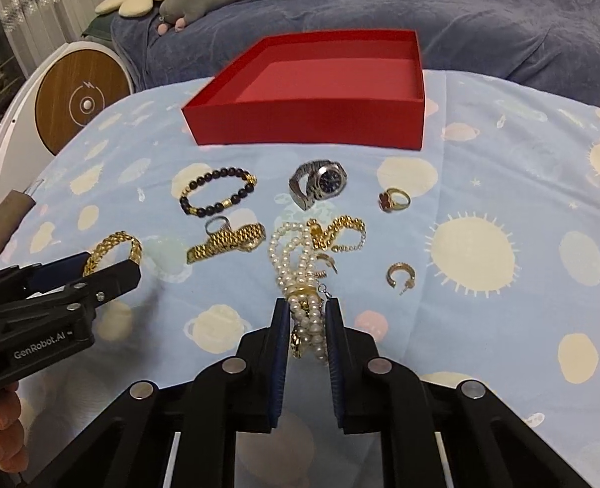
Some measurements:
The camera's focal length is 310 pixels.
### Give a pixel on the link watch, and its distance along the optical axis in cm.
(226,243), 22 cm

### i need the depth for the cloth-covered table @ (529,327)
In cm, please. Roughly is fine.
The depth is 14 cm.

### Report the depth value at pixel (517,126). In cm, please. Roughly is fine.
Roughly 24 cm.

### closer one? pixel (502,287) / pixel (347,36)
Pixel (502,287) is closer.

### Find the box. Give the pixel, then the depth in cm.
(306,102), 25 cm

